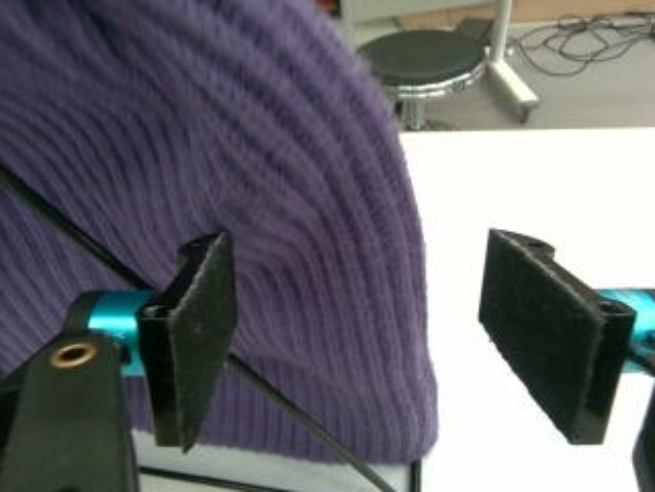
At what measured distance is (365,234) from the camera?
10.4cm

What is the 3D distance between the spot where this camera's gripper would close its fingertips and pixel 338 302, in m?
0.011

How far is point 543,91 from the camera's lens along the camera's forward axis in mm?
1762

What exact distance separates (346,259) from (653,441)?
0.066 m

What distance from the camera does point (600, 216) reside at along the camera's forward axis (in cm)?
29.5

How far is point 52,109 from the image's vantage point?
85 millimetres

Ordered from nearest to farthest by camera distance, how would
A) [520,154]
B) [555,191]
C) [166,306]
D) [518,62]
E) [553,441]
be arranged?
[166,306] → [553,441] → [555,191] → [520,154] → [518,62]

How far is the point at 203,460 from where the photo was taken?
0.204 metres

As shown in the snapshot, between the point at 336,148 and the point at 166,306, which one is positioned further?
the point at 336,148

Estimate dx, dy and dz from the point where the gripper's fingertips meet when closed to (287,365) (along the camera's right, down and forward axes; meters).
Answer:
(-0.019, 0.034, 0.037)

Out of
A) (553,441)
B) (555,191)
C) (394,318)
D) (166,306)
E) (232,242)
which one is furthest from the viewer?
(555,191)

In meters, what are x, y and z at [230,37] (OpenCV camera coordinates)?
(-0.016, -0.033, 0.071)

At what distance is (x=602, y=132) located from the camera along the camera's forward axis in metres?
0.402

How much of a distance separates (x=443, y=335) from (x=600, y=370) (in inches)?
6.96

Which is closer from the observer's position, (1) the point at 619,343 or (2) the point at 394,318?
(1) the point at 619,343

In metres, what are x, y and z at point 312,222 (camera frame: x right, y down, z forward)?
(-0.004, -0.005, 0.100)

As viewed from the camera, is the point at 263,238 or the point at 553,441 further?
the point at 553,441

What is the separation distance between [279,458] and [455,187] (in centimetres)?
22.2

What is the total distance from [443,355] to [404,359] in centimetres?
10.7

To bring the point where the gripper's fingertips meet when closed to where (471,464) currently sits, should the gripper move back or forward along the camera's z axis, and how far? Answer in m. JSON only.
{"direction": "forward", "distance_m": 0.082}

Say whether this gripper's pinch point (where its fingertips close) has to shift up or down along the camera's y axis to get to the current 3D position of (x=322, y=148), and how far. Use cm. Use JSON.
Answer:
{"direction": "up", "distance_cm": 2.5}

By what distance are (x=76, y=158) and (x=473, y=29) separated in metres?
2.299

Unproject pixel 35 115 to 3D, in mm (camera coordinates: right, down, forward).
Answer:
(-58, -26, 86)

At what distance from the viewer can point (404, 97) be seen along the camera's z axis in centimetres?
101.8

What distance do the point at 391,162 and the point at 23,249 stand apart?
0.327 feet

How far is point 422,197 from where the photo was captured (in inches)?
12.85

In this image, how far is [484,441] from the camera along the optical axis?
20.1 centimetres
